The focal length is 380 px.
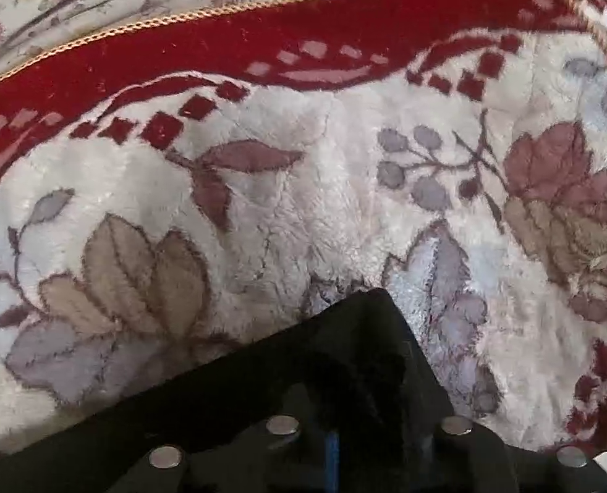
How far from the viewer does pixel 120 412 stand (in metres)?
0.149

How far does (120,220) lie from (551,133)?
32.5cm

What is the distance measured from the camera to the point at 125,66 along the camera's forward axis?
249mm

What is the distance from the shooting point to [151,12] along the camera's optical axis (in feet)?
0.891

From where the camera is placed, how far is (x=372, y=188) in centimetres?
23.7

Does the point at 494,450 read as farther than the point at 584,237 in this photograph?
No

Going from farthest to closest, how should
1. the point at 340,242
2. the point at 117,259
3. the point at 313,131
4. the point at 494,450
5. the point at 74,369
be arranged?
the point at 313,131 > the point at 340,242 > the point at 117,259 > the point at 74,369 > the point at 494,450

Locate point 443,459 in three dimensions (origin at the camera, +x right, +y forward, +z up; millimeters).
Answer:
(29, 70, -47)

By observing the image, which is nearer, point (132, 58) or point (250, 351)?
point (250, 351)

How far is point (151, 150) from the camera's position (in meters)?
0.215

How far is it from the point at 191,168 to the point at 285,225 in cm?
6.6

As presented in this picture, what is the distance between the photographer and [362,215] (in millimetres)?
226

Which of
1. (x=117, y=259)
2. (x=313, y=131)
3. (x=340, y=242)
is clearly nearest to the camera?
(x=117, y=259)

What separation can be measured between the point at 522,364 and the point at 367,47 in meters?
0.295

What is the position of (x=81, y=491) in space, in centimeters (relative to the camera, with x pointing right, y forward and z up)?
(-10.8, 12.6, -10.7)

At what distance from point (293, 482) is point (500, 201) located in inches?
10.55

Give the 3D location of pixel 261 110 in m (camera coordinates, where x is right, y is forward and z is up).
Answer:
(-0.030, 0.246, 0.091)

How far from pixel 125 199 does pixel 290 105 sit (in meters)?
0.127

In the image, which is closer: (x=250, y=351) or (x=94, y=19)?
(x=250, y=351)

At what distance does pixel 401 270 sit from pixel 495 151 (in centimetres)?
16.5

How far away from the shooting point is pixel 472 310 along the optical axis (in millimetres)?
214

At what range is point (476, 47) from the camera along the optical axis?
294 mm

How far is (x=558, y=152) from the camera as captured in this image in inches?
10.22
